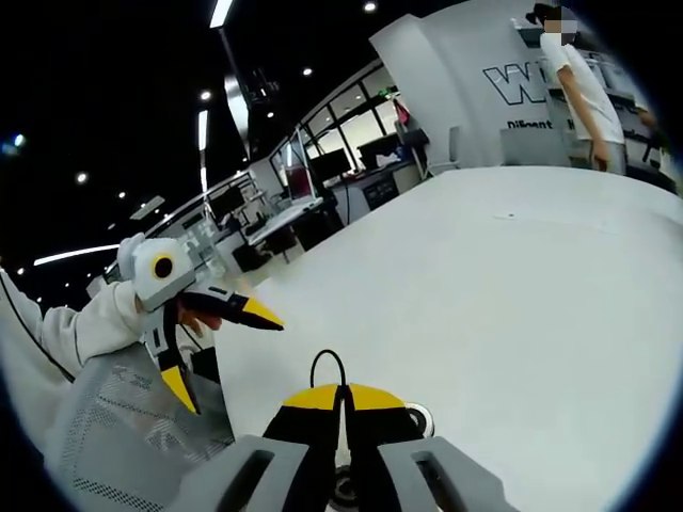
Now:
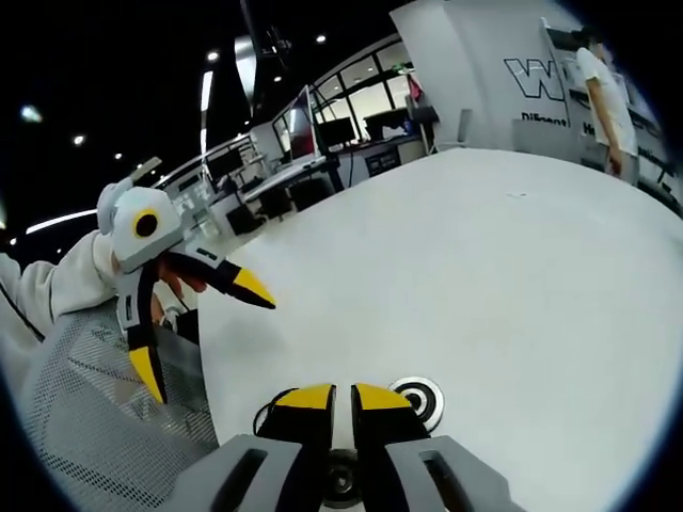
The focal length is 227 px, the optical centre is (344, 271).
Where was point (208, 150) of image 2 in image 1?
[209, 189]
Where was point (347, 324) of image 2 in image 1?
[353, 357]
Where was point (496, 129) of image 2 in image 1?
[485, 143]
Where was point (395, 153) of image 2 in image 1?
[391, 180]
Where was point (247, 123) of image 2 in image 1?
[244, 160]
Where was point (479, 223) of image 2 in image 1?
[469, 249]
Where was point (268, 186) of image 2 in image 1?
[272, 229]
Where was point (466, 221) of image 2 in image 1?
[457, 249]
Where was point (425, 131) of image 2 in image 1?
[417, 155]
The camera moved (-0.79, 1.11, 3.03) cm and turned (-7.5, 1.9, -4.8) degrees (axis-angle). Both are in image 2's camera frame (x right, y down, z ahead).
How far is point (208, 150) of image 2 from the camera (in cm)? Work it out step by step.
In image 1: (209, 189)
Lens distortion: too large to triangulate
Depth by eye ≈ 335.7 cm
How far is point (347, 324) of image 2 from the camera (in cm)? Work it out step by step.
In image 1: (353, 357)
Lens distortion: small
Corrected for the turn = (353, 357) rotated by (7.5, -1.9, 4.8) degrees = (340, 325)
Disparity in x = 340 - 347 = -7 px, too small to triangulate
Depth by eye ≈ 21.7 cm
